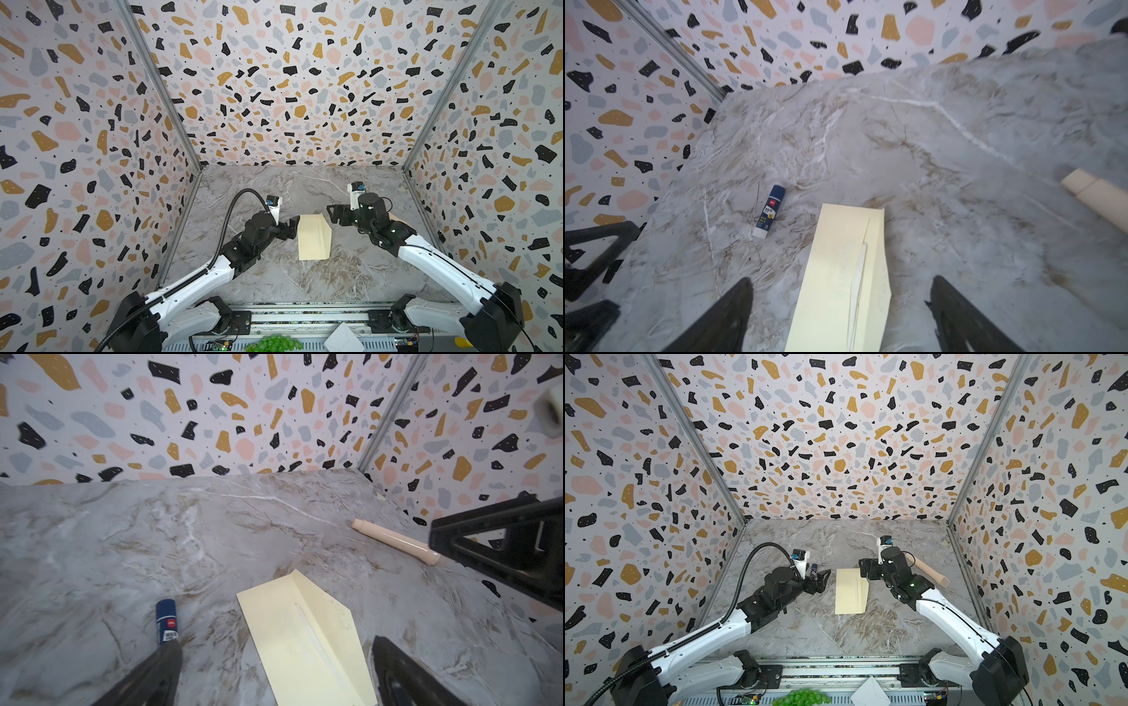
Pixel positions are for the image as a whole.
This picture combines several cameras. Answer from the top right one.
1. To get my fingers lined up with the blue glue stick near [770, 212], which way and how far do I move sideways?
A: 13.4 cm left B: 13.4 cm right
A
2. Please say distance from gripper finger tip until the envelope near [839, 274].
A: 22.9 cm B: 13.7 cm C: 38.4 cm
A
3. Advance the TCP 40 cm along its approach direction: would it remain short of the blue glue stick near [770, 212]?
A: Yes B: No
B
